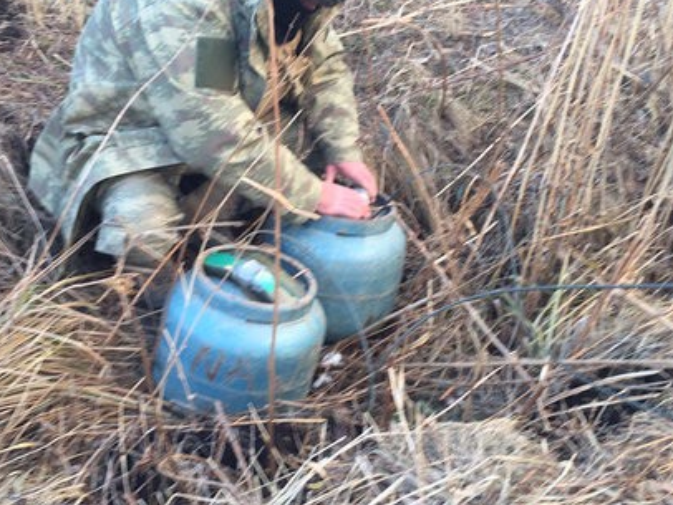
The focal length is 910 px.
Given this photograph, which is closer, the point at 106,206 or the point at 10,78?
the point at 106,206

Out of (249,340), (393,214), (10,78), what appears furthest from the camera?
(10,78)

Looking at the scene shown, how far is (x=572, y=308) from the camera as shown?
8.31 ft

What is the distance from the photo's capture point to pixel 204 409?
85.6 inches

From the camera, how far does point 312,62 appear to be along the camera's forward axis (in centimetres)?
282

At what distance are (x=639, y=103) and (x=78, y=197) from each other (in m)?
1.73

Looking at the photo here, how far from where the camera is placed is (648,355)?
2.38 m

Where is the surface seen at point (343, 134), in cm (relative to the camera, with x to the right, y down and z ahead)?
(2, -36, 280)

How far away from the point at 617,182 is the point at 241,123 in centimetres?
119

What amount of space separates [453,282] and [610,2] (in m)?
0.88

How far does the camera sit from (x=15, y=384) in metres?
2.03

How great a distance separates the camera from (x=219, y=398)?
7.06 ft

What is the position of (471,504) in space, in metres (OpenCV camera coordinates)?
(0.28, 0.53, 1.92)

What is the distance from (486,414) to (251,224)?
87cm

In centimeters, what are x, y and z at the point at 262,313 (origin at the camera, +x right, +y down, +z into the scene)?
(-17, 14, 209)

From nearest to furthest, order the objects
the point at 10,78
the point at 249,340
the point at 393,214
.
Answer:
the point at 249,340, the point at 393,214, the point at 10,78

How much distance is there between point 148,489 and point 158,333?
0.43 m

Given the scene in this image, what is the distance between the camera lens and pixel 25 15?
3.79m

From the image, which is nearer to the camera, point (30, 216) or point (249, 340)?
point (249, 340)

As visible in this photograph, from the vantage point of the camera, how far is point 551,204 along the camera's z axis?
8.50ft

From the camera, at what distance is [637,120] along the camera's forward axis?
2.94 metres

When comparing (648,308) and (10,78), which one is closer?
(648,308)

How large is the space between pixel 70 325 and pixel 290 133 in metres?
1.02
